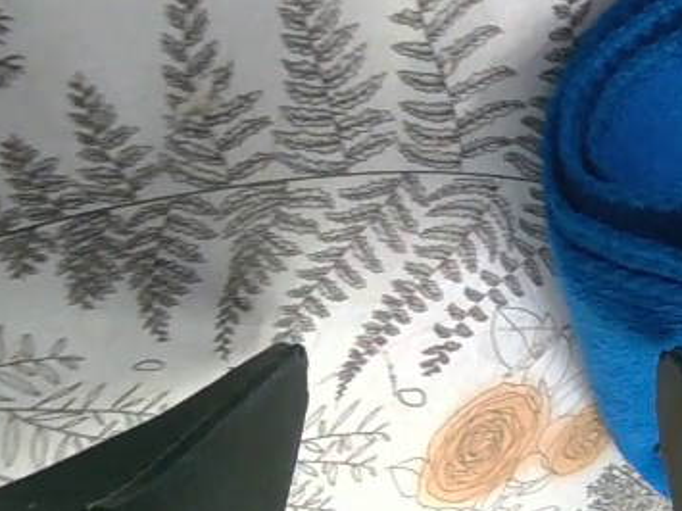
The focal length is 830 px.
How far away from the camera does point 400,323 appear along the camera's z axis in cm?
17.3

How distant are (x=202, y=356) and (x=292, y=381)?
0.019 metres

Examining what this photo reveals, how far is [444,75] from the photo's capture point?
14.6 centimetres

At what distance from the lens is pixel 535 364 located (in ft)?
0.669

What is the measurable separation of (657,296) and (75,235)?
4.18 inches

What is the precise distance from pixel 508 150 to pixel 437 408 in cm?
6.6

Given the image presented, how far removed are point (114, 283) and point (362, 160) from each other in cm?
4.5

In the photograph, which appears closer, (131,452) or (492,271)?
(131,452)

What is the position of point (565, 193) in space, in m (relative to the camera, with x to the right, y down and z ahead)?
(0.045, -0.013, 0.161)

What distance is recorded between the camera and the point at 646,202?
15.9 cm

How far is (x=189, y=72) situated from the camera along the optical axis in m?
0.126

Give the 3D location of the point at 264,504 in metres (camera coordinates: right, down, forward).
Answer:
(-0.011, 0.037, 0.127)

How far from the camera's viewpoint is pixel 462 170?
0.524 feet

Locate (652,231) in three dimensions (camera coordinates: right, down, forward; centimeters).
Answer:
(6.3, -0.5, 16.0)

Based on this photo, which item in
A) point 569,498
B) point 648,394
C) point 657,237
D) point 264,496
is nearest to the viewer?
point 264,496

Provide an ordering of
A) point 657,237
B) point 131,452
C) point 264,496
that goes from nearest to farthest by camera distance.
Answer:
point 131,452, point 264,496, point 657,237

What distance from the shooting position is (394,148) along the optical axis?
150mm

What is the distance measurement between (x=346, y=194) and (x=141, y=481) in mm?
73

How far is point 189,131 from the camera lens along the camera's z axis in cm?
13.1

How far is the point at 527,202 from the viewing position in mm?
173

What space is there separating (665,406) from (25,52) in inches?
4.31

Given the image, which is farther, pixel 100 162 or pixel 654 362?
pixel 654 362

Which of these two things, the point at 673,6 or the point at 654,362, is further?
the point at 654,362
